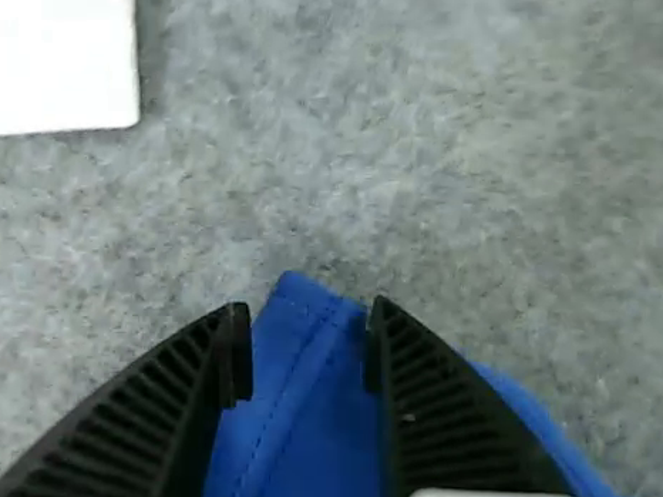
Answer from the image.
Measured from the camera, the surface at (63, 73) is 11.3cm away.
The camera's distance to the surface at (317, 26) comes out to 12.4cm.
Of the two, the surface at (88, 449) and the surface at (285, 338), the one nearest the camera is the surface at (88, 449).
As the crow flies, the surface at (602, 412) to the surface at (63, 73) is 15.2cm.
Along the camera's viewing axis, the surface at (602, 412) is 17.5cm out.
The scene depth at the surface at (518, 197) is 14.7cm.
